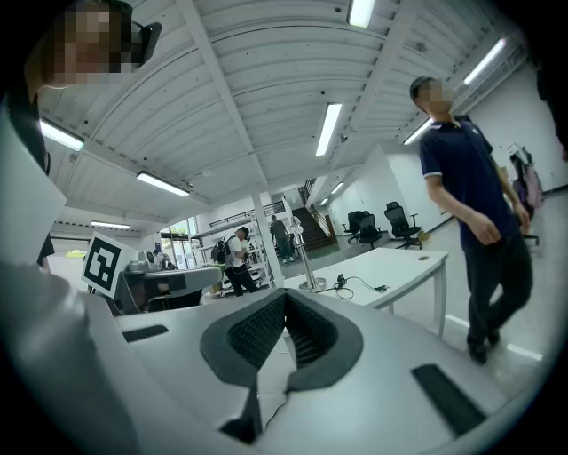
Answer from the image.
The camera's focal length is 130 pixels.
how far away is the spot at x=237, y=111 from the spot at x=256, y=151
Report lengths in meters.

About 0.90 m

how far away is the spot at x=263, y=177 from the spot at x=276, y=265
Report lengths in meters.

About 2.39 m

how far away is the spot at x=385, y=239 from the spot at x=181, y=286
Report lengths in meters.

About 4.67 m

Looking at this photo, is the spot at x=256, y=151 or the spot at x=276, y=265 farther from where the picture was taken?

The spot at x=276, y=265

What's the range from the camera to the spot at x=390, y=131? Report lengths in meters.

About 2.46 m

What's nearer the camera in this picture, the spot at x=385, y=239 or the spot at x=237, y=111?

The spot at x=237, y=111

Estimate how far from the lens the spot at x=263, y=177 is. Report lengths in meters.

About 3.29 m

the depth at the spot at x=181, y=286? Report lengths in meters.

About 0.12 m

